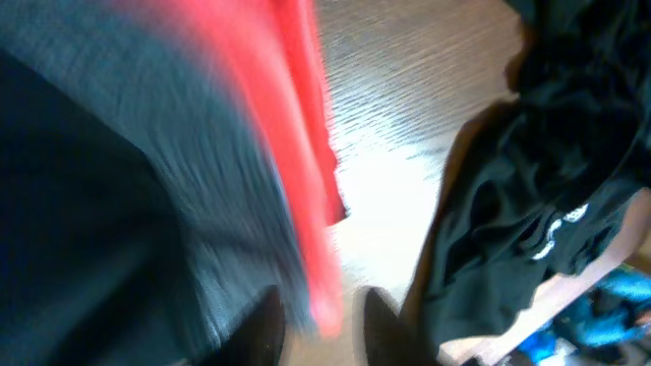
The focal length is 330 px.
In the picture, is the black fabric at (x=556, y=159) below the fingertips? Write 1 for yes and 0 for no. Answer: 0
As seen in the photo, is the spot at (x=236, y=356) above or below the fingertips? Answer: below
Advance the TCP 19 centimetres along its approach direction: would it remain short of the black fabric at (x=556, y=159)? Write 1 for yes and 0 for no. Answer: 0
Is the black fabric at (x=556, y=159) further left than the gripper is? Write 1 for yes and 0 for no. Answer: 0
